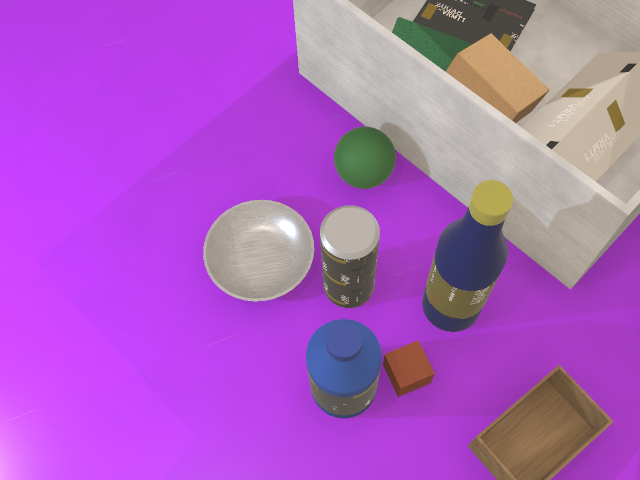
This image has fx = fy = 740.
Estimate the camera's range to the ball at (364,157). Answer in centimetres. Answer in JSON.
Answer: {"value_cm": 76.3}
What's the range from the camera to point (591,414)? Answer in centimetres. Answer in JSON.
Answer: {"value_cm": 68.1}
Estimate depth: the bottle at (343,367). Answer in centimetres. Answer in JSON.
Answer: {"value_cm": 60.2}
I'd like to know the distance between point (257,202) and the ball at (364,157). Answer in centimetres. Answer in JSON.
Answer: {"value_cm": 12.4}
Can you estimate how far the bowl at (258,250) is from the bottle at (343,367)? Answer in centimetres. Answer in JSON.
Answer: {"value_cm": 22.3}
